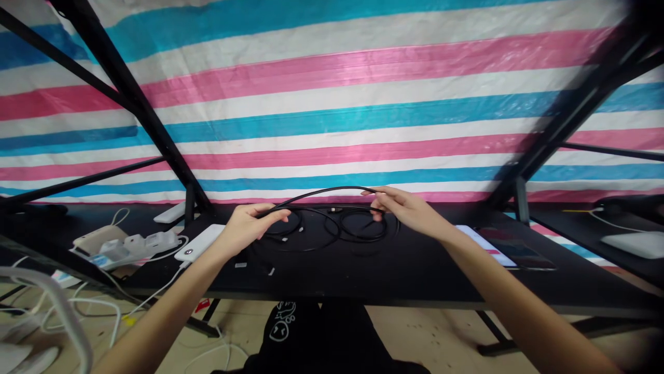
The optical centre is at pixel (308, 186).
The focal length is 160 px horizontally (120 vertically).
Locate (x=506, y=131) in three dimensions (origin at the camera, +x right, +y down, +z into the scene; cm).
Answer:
(57.2, -21.0, 46.8)

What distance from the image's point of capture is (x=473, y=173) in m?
0.553

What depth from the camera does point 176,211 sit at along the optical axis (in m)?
0.626

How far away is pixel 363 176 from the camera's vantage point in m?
0.558

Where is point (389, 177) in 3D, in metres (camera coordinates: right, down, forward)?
(0.283, -0.040, 0.564)

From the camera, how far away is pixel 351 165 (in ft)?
1.732

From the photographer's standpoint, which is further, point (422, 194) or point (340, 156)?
point (422, 194)

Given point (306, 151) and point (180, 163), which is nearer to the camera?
point (306, 151)

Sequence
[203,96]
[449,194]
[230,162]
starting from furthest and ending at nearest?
[449,194] > [230,162] > [203,96]

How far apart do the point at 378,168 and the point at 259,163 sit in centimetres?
39.5

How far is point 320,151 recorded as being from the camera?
501 millimetres

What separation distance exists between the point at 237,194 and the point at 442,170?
0.763m

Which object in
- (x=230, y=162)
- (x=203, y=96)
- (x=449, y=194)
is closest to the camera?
(x=203, y=96)

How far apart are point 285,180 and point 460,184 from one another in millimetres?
637

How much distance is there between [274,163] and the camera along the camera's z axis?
543 mm

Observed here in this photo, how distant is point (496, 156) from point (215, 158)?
90.1cm

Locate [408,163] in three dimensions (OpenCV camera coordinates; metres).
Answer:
(0.317, -0.093, 0.510)

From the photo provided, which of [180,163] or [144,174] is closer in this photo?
[180,163]

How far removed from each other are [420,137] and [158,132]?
786mm

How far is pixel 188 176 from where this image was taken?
608 millimetres

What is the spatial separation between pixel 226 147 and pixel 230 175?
0.445 feet

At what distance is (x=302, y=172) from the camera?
55.9cm

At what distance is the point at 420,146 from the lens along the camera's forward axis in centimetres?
48.8
